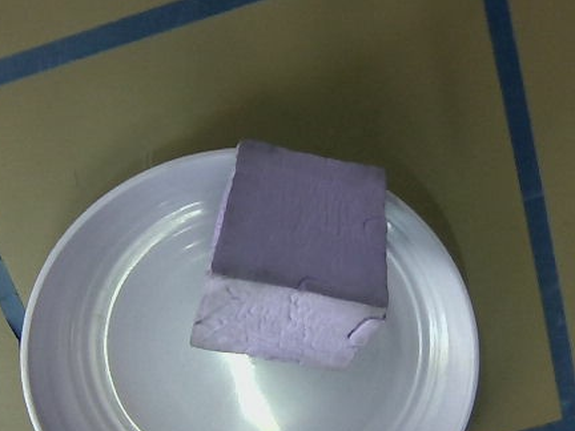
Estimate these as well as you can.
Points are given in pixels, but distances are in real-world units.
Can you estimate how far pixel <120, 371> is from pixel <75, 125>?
0.113 meters

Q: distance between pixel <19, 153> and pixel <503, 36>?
0.209 meters

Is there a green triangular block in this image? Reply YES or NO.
NO

